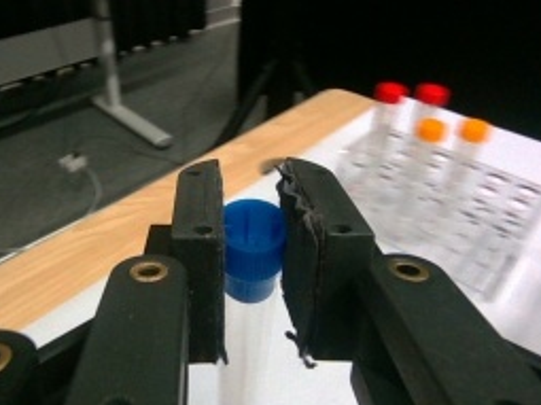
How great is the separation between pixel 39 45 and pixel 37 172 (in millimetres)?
461

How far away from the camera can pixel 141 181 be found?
1.50 meters

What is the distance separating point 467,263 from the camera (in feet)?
1.30

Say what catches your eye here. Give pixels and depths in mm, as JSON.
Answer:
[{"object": "blue cap", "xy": [253, 249], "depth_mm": 93}]

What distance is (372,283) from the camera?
0.07 m

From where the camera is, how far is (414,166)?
15.86 inches

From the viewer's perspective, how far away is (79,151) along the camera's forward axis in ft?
5.27

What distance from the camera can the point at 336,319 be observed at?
0.08 metres

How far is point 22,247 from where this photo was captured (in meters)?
1.22

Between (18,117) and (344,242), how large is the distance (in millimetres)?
2024

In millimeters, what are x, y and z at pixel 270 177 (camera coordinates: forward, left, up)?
(510, 2, 28)

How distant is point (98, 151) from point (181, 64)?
2.850ft

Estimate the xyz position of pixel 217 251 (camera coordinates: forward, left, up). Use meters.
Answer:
(0.077, 0.009, -0.008)

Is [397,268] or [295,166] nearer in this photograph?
[397,268]

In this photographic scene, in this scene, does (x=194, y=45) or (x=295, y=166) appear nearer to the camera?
(x=295, y=166)

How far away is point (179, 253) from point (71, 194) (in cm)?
148.0

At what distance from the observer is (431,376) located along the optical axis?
56 millimetres
